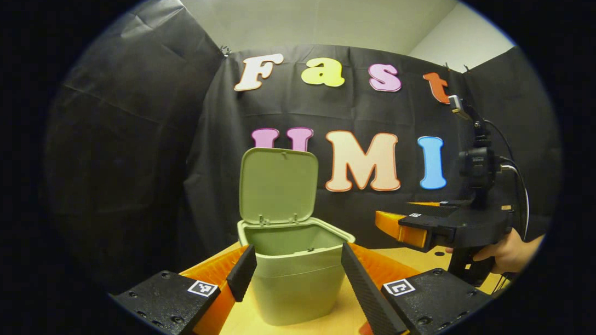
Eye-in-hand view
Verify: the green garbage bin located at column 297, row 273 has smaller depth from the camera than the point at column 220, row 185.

Yes

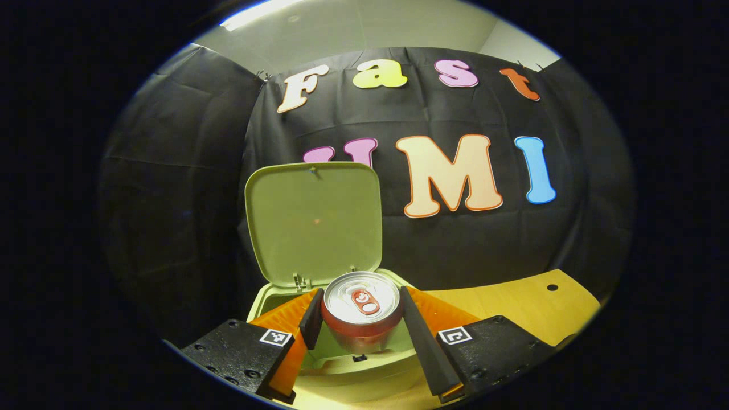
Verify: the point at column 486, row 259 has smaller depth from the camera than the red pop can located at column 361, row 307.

No

